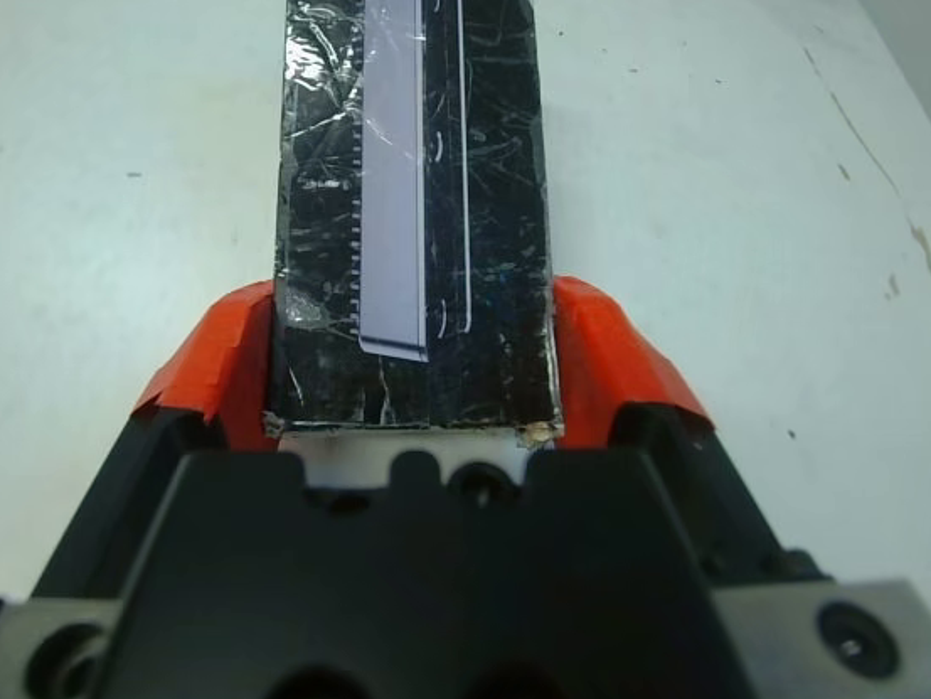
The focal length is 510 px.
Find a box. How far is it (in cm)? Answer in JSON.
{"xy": [414, 273], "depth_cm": 11.0}
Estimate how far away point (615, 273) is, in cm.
16.7
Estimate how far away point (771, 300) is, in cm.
17.5
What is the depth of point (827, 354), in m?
0.168
